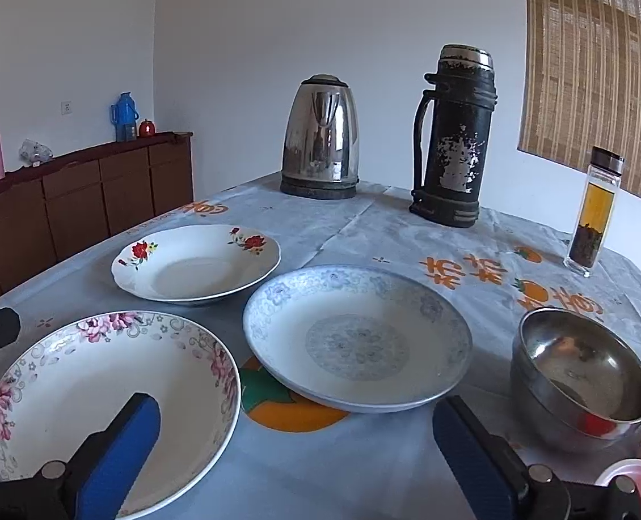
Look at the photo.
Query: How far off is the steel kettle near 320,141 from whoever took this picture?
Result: 25.4 inches.
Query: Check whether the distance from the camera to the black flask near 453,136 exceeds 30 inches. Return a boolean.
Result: False
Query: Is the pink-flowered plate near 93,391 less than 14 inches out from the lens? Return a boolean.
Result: True
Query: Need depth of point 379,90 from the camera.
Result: 68.6 inches.
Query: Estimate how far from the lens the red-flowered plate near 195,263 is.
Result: 14.9 inches.
